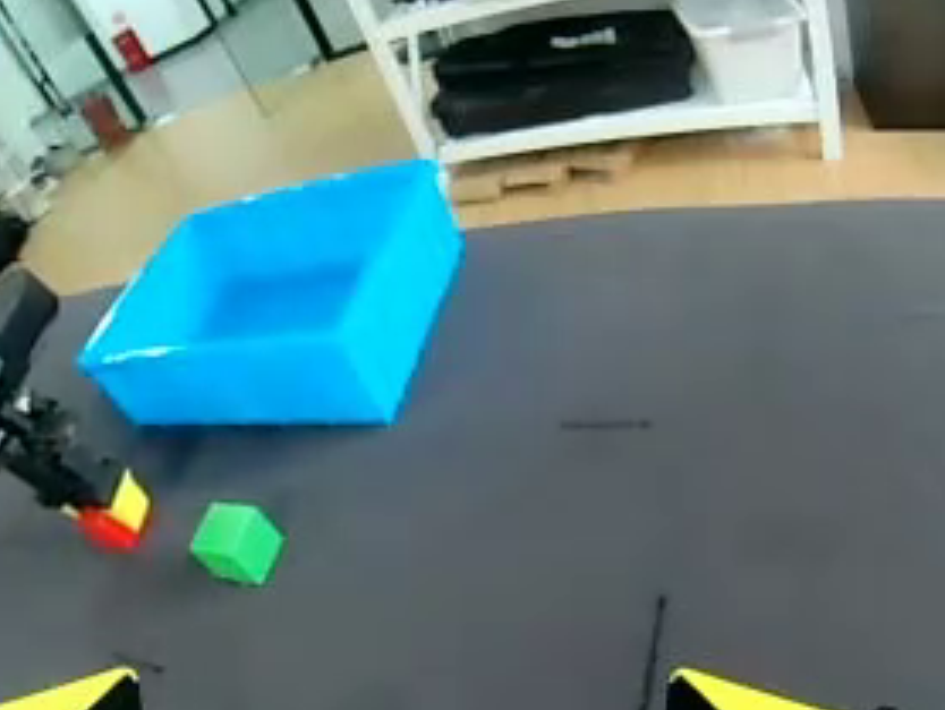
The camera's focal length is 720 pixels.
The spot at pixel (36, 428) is 4 inches above the tabletop.
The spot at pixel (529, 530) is 0 inches above the tabletop.
